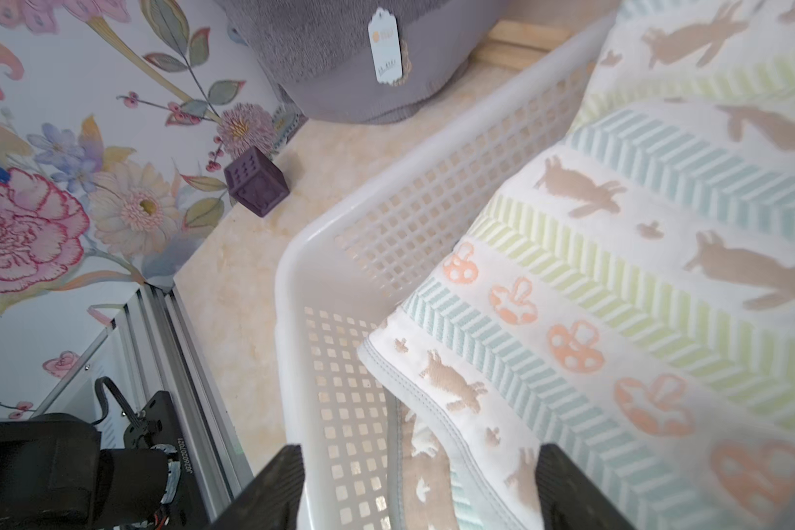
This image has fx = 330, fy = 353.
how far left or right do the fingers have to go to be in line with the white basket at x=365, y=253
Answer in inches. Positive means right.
-1.8
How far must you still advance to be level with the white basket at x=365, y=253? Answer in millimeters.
188
